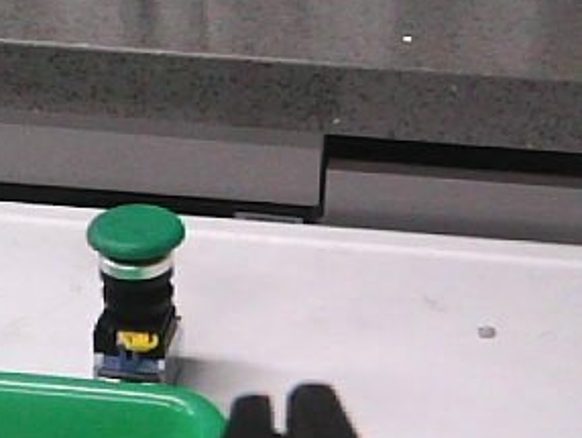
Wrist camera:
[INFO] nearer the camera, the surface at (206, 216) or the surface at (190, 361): surface at (190, 361)
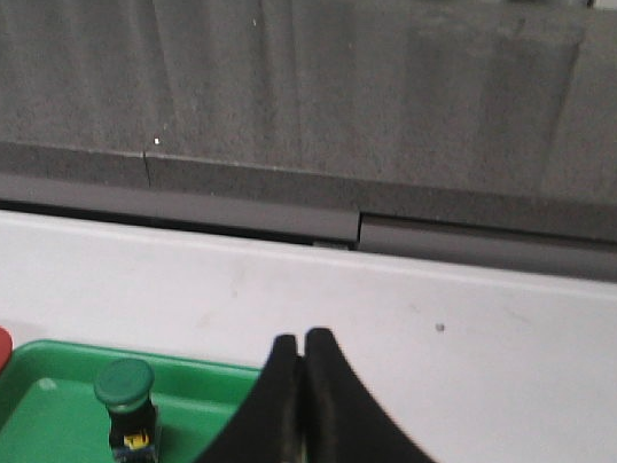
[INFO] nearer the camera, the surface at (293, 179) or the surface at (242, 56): surface at (293, 179)
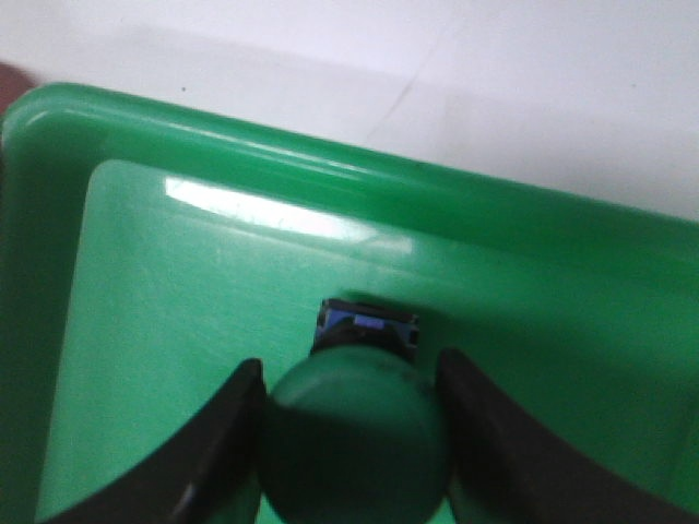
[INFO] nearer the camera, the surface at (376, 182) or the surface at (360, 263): surface at (376, 182)
